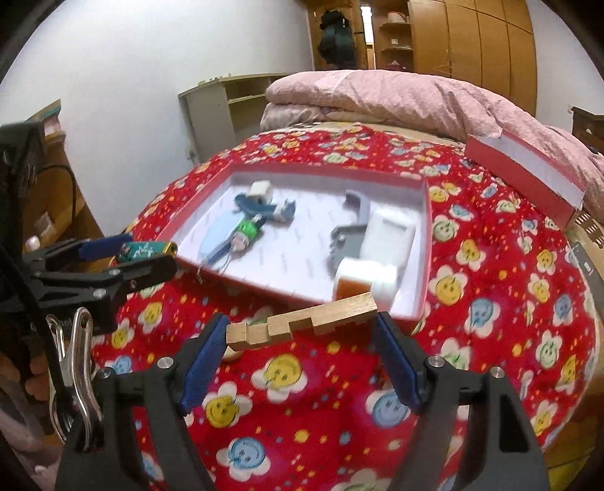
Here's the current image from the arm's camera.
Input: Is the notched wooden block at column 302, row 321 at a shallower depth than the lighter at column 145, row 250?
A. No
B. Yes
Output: B
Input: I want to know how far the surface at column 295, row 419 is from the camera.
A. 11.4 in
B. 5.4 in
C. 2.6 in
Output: B
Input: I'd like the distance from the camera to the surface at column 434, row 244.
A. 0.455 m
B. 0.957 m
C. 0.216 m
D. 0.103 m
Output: C
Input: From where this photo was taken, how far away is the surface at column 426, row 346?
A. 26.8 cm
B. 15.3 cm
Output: B
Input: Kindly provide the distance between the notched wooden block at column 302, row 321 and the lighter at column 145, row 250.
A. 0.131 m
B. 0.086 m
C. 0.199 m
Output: A
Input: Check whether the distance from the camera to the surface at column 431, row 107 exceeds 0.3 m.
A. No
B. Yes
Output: B
